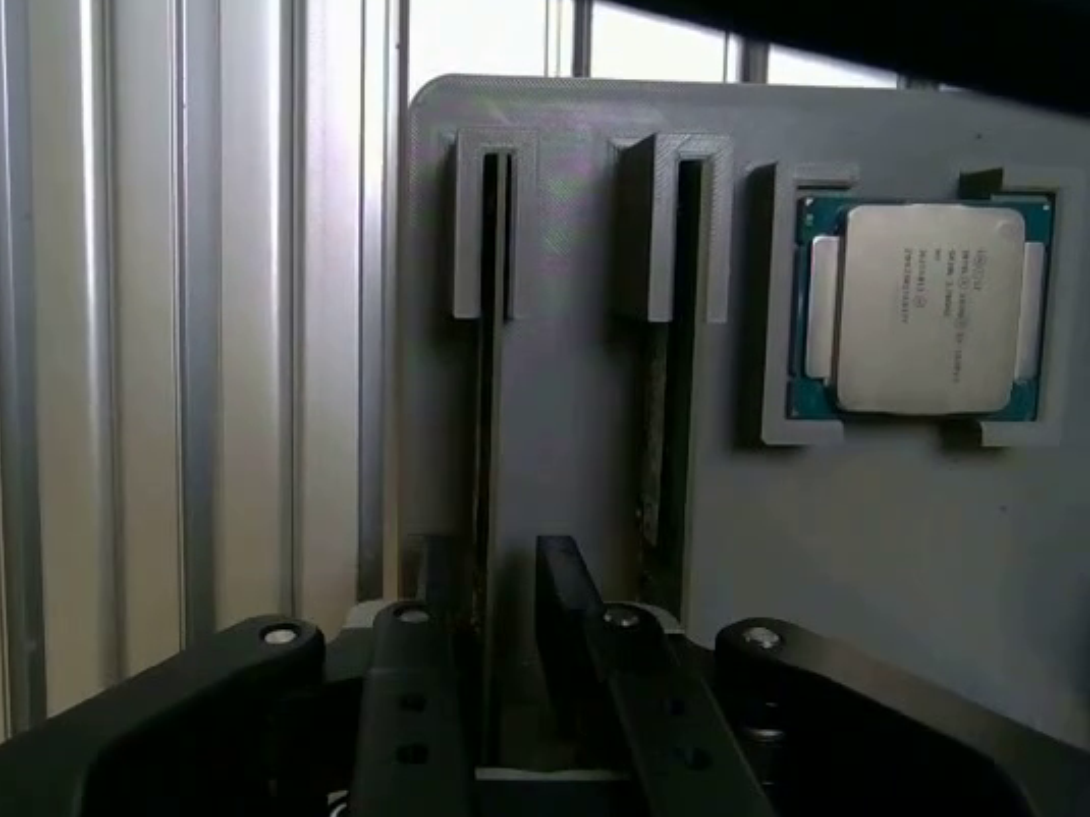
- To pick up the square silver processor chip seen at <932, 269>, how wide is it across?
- Measured across, the square silver processor chip seen at <932, 269> comes to 3.8 cm.
